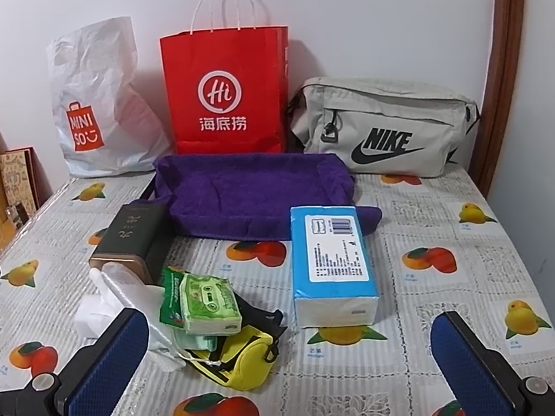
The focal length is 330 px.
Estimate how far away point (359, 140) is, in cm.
60.5
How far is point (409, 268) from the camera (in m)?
0.433
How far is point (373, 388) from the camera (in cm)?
29.3
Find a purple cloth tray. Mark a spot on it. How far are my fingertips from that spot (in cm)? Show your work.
Where the fingertips would meet: at (293, 308), depth ≈ 12.9 cm
Purple cloth tray: at (218, 196), depth ≈ 56.7 cm
Forward = object depth - fingertip depth = 56.7 - 12.9 = 43.8 cm
Right of the fingertips ≈ -12.5 cm
Down from the fingertips ≈ -7.1 cm
Straight-line distance = √(forward² + right² + down²) = √(43.8² + (-12.5)² + (-7.1)²) = 46.1 cm
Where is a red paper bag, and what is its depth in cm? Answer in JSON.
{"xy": [227, 84], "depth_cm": 57.8}
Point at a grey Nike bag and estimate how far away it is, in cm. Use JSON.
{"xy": [405, 127], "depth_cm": 59.1}
